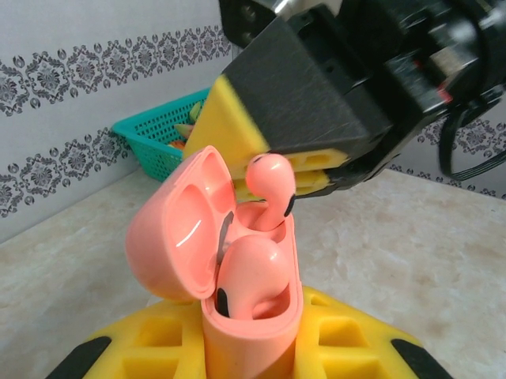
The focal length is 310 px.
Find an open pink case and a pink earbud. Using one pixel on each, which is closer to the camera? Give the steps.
Open pink case: pixel (251, 346), depth ≈ 5.7 cm
Pink earbud: pixel (270, 185), depth ≈ 9.0 cm
Comparison: 5.7 < 9.0
Closer to the camera: open pink case
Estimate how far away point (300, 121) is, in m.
0.105
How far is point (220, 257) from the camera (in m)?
0.073
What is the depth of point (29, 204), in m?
0.471
